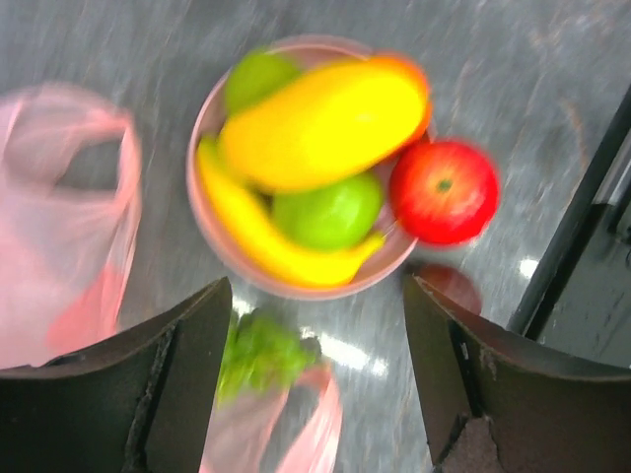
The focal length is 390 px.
- Depth of the plate at pixel x=208, y=109 from the viewer? Roughly is fine.
- 285mm
- depth of the spot at pixel x=317, y=34
Roughly is fine.
- 318mm
- What depth would a depth sensor at the camera report for the spot at pixel x=467, y=258? Roughly is fine.
- 362mm
